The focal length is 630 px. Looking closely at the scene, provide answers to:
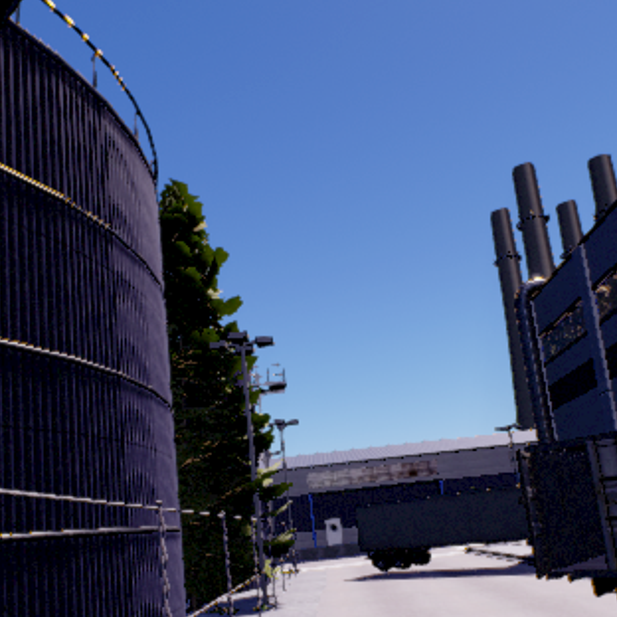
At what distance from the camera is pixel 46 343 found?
434 inches

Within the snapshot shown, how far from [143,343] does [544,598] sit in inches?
534

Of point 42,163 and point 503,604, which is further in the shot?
point 503,604

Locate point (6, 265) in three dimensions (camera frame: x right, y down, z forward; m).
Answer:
(-5.03, -0.62, 10.81)

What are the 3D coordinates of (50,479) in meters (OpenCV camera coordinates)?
(-4.30, 2.88, 10.18)

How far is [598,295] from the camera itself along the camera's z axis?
3136cm

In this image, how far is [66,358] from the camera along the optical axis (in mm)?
11257

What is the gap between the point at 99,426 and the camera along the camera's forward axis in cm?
1165

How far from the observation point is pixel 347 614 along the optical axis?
18504 mm

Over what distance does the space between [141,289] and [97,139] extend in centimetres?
321

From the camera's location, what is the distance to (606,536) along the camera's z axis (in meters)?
9.76

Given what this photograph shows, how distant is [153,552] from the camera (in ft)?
40.7

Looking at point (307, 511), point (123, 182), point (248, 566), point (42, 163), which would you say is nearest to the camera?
point (42, 163)

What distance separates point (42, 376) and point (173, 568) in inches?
222

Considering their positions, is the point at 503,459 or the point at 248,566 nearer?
the point at 248,566

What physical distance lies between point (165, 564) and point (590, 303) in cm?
2854

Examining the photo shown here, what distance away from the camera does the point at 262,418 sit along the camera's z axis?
25.0 meters

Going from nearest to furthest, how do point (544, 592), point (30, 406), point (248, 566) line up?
point (30, 406)
point (544, 592)
point (248, 566)

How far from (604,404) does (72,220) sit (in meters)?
26.7

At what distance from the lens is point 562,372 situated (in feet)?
117

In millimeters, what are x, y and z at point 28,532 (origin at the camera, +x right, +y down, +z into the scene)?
(-4429, 3568, 9512)

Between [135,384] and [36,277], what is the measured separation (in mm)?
3119

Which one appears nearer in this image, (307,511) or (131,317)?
(131,317)
